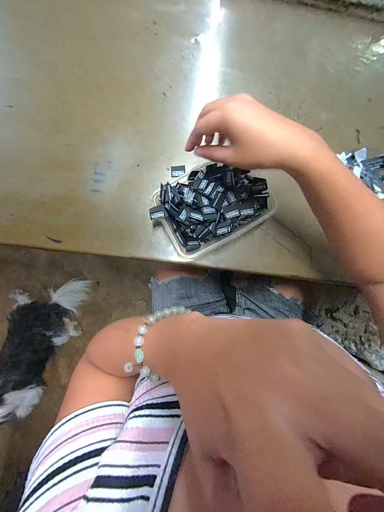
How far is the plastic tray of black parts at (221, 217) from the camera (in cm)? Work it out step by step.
Edges: (153, 227), (258, 177)
Actual size ≈ 18.3 cm
Size in pixels = √((258 − 153)² + (227 − 177)²) = 116 px
Focal length ≈ 200 px
Depth = focal length × actual size ÷ size in pixels = 200 × 18.3 ÷ 116 = 31.6 cm
